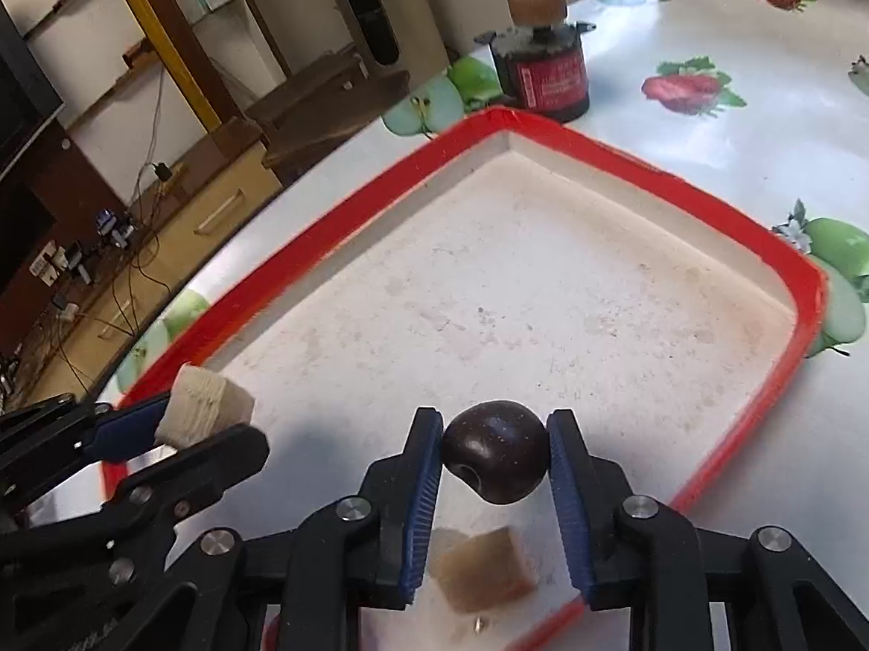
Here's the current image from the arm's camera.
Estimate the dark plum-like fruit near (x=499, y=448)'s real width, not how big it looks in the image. 0.028 m
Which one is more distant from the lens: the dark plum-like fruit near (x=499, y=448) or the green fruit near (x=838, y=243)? The green fruit
